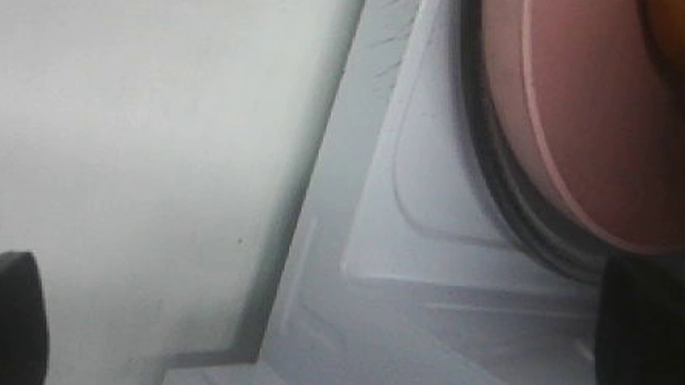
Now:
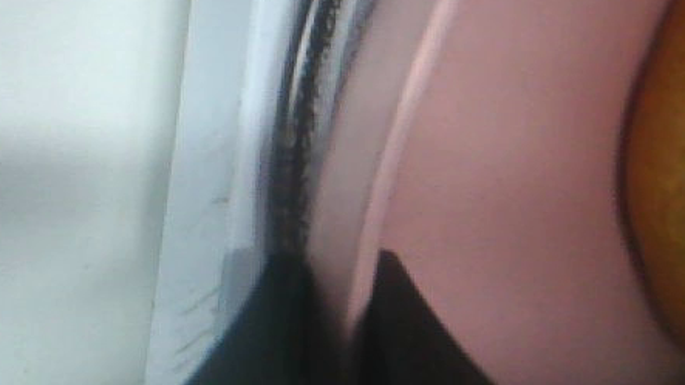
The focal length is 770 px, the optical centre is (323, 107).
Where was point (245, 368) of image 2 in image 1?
on the gripper
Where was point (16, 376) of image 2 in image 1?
[276, 8]
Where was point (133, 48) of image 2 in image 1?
out of view
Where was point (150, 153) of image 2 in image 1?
out of view
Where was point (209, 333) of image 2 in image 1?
out of view
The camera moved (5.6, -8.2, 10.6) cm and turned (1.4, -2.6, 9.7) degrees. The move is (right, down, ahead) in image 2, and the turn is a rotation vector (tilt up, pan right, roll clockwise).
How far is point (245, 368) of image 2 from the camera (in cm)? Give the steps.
Same point in image 1: it moves with the camera, so can't triangulate
Depth by eye ~ 8.3 cm
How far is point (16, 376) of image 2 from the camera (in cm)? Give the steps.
Same point in image 1: (276, 8)
Lens distortion: small
With the camera's turn undone = (276, 8) rotated by (-1.4, 2.6, -9.7) degrees = (297, 34)
Disparity in y = 34 - 376 = -342 px
Pixels from centre = 34 - 107 = -73 px
Depth = (focal length * move down - pixels from centre * move ahead) / disparity = (770 * (-8.2) - (-73) * 10.6) / (-342) = (-6314 - (-773.8)) / (-342) = -5540.2 / (-342) = 16.2 cm
